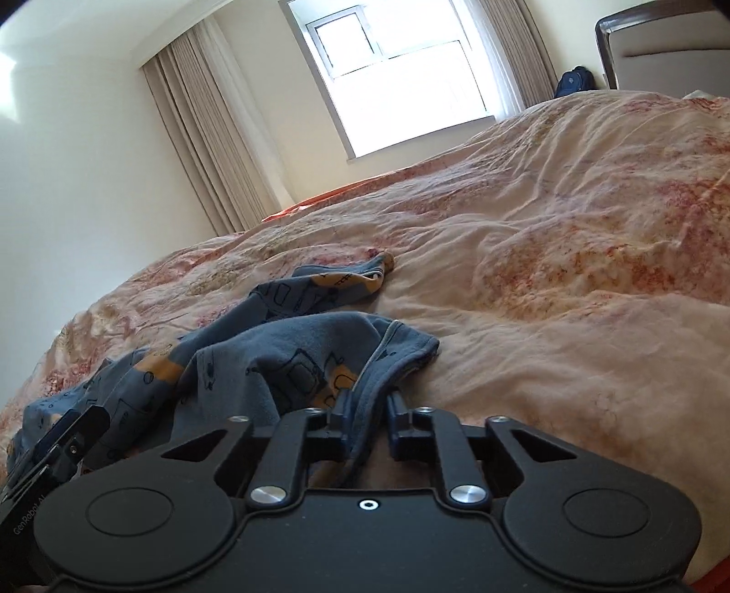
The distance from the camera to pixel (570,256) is 0.178 meters.
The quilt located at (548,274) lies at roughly 0.185 meters from the camera.
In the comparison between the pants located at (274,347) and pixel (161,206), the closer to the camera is the pants located at (274,347).
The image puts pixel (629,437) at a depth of 0.084 meters.
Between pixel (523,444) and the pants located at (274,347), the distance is 0.114 meters.
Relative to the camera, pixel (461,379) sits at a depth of 0.149 meters.
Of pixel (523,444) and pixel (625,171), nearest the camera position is pixel (523,444).
